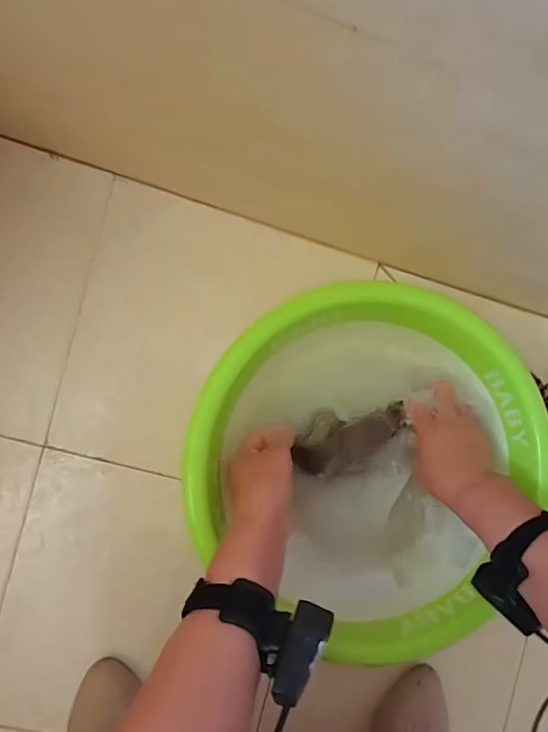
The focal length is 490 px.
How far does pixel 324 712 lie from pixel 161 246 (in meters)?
0.56

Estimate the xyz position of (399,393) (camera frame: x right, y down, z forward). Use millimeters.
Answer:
(142, 34, 535)

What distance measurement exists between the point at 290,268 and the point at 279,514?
317mm

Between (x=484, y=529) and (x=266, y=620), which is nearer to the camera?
(x=266, y=620)

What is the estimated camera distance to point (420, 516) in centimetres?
51.5

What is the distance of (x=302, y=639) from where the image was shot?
1.090 feet

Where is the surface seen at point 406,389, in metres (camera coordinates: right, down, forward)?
(0.149, 0.029, 0.532)

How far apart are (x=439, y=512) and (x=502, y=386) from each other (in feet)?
0.50

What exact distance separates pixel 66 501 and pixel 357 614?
0.34 meters

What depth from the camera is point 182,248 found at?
595mm

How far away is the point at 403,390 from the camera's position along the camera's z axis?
1.754 ft

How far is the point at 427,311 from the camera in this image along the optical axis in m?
0.47

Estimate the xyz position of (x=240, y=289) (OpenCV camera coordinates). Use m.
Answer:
(-0.034, -0.082, 0.612)

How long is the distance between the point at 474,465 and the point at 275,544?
21.1 cm

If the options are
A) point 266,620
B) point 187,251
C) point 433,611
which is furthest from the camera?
point 187,251

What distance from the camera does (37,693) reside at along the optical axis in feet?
1.66

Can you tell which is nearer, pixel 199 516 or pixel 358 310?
pixel 199 516

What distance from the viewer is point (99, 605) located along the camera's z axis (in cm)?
53.1

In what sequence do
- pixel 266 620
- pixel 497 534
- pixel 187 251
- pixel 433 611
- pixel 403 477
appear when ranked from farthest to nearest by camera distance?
pixel 187 251 > pixel 403 477 > pixel 433 611 > pixel 497 534 > pixel 266 620

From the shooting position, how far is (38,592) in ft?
1.73

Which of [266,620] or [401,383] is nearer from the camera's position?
[266,620]

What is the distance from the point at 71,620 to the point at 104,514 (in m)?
0.12

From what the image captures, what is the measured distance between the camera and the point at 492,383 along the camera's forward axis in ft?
1.58
